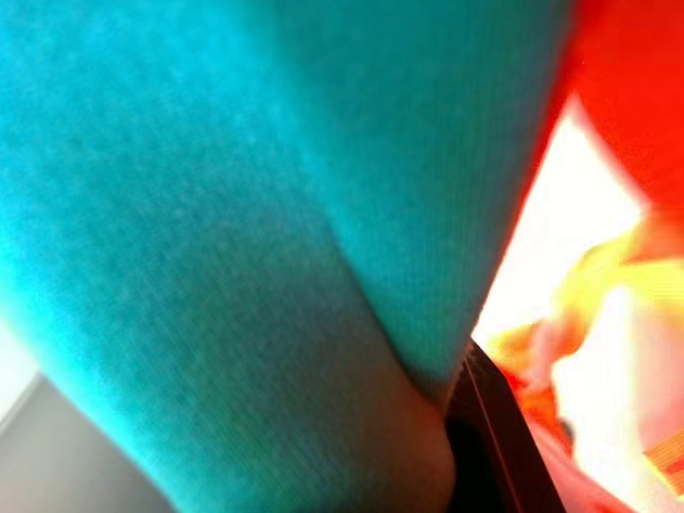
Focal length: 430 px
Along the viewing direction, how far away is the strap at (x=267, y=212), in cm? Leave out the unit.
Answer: 5.3
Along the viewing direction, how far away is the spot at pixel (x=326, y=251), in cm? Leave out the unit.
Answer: 5.5
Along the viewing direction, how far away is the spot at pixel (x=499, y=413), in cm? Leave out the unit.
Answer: 6.6
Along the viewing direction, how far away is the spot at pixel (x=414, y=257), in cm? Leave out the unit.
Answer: 5.5
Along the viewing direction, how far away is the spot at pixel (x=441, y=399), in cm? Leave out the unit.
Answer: 6.4
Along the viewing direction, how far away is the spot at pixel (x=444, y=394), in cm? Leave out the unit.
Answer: 6.4
